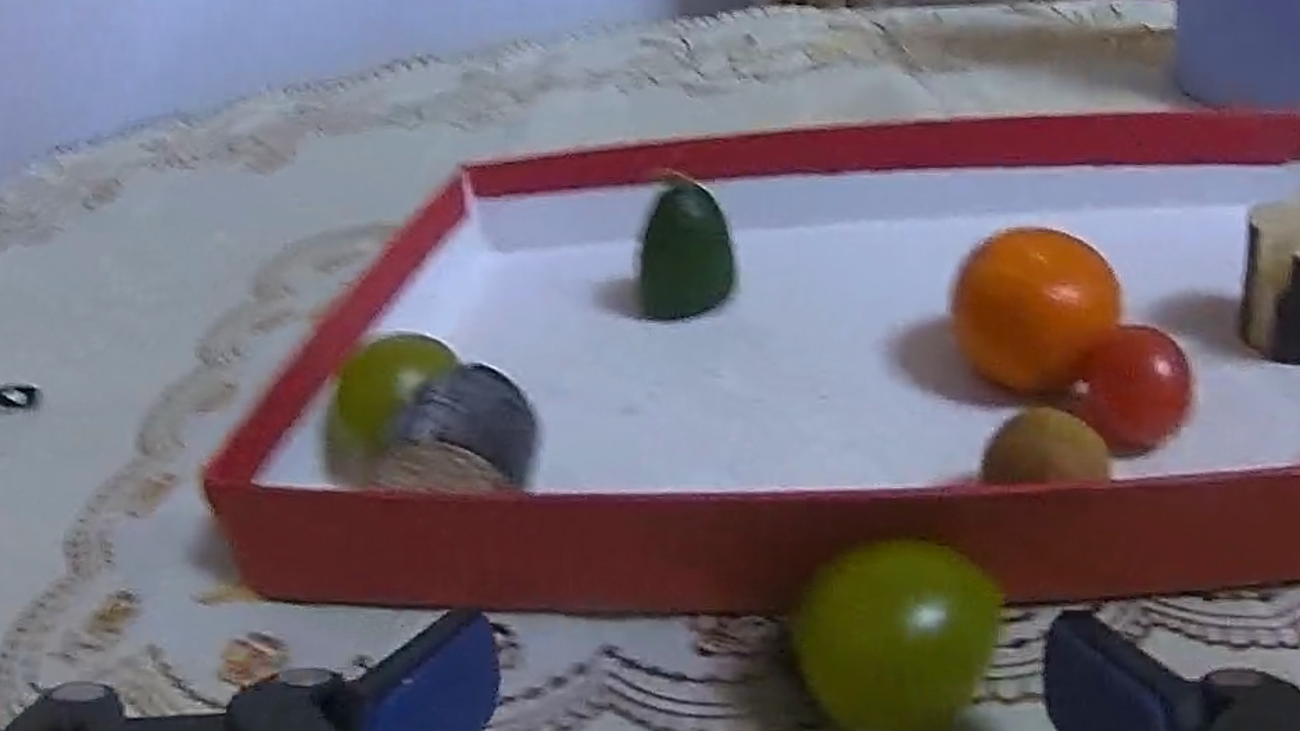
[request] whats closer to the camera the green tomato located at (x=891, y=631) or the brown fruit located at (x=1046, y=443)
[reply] the green tomato
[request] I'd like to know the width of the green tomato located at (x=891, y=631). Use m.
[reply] 0.033 m
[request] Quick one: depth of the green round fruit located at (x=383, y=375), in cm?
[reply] 23.8 cm
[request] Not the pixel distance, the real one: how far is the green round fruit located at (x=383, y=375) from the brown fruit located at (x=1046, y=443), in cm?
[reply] 15.4 cm
